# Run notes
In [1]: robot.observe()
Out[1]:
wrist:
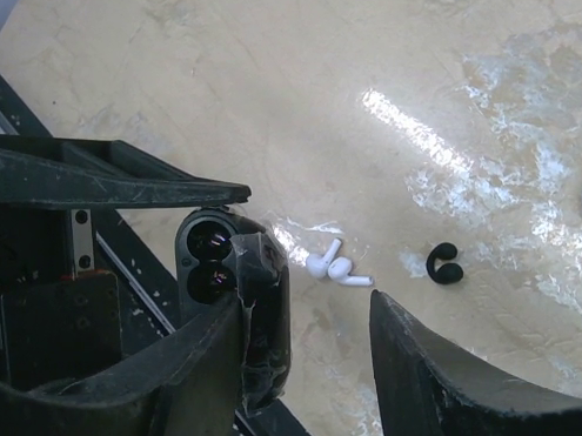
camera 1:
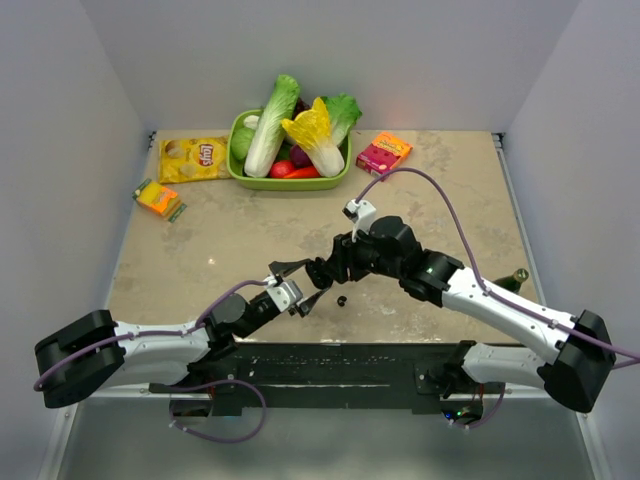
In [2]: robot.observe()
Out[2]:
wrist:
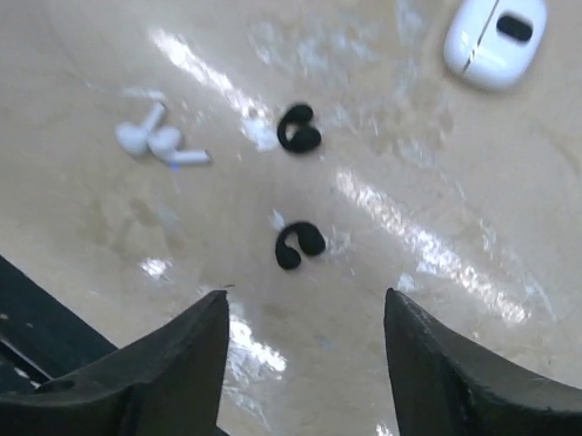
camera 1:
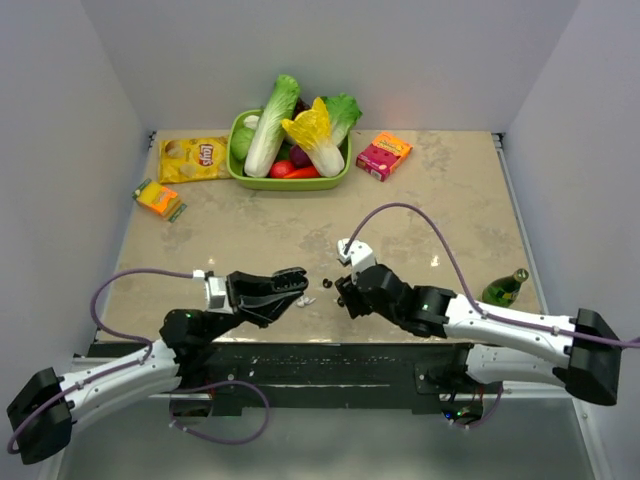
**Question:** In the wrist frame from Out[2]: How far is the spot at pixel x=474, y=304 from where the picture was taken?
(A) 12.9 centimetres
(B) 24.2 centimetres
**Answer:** B

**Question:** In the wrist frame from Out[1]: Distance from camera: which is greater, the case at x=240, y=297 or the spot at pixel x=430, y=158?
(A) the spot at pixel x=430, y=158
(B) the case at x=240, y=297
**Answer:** A

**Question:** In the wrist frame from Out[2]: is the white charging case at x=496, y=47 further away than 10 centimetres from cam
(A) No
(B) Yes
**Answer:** B

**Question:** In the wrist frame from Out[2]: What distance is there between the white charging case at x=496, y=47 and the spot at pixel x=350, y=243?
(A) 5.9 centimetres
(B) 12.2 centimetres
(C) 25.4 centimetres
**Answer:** B

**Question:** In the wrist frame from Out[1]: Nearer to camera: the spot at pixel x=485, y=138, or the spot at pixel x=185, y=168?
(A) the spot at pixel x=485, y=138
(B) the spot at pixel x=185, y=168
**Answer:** A

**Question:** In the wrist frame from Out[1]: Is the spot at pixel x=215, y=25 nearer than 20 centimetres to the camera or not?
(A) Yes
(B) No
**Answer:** B

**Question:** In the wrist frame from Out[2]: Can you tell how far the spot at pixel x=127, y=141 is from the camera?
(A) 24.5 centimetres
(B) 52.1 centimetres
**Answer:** A

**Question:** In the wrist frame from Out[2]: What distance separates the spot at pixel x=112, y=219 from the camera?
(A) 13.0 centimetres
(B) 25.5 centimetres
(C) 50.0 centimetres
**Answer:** B

